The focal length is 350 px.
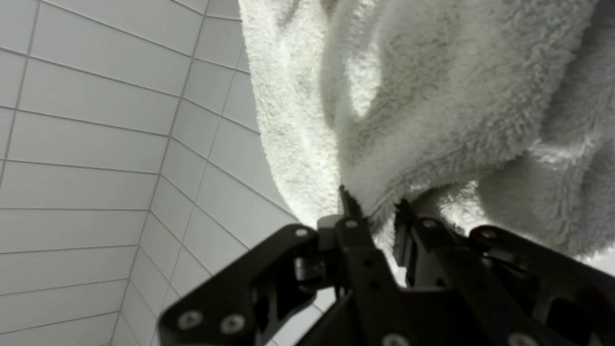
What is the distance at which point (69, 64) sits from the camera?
49.9cm

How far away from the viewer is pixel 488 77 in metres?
0.12

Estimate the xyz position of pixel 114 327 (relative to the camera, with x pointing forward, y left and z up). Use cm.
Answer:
(70.2, 38.5, -30.9)

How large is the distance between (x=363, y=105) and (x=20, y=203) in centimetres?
58.2

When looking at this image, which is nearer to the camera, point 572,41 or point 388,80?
point 572,41

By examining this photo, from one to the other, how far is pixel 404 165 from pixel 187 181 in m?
0.51

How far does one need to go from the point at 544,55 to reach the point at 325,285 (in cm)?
10.6

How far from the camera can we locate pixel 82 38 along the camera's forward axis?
1.637 feet

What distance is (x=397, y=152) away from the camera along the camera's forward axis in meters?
0.14

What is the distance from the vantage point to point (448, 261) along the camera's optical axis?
98 mm

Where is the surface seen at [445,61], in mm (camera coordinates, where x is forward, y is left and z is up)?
(136, -53, 43)

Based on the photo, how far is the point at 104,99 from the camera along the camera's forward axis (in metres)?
0.55

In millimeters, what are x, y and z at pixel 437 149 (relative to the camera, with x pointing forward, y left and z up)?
(130, -48, 9)

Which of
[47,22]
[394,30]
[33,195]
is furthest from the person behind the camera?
[33,195]

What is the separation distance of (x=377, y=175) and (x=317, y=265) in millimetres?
47

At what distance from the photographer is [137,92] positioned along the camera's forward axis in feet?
1.88

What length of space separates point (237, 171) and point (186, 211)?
13.8 centimetres

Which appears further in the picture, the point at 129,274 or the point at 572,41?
the point at 129,274

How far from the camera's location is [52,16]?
468 mm

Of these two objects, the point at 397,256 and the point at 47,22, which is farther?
the point at 47,22

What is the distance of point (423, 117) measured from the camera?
13.9 cm

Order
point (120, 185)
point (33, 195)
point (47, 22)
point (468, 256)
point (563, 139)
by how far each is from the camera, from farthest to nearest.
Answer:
1. point (120, 185)
2. point (33, 195)
3. point (47, 22)
4. point (563, 139)
5. point (468, 256)

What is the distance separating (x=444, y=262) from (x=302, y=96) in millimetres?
114
